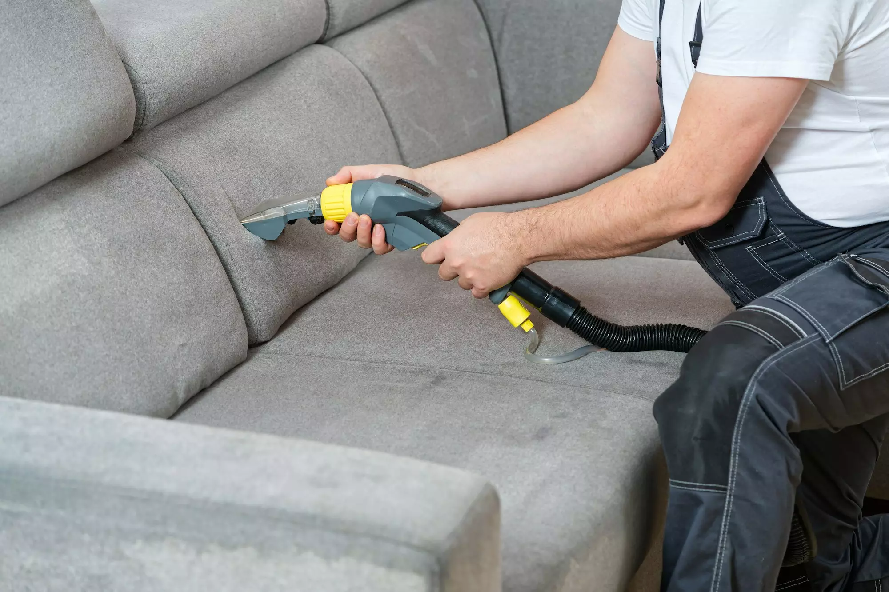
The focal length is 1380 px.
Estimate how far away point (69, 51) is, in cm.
150.2
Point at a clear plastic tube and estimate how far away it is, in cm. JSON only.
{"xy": [554, 358], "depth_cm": 166.7}
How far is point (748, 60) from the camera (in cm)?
142.1
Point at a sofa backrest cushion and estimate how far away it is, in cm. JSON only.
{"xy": [268, 165], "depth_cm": 181.1}
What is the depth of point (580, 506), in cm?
139.7
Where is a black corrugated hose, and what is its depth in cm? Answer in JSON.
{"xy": [633, 333], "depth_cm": 167.7}
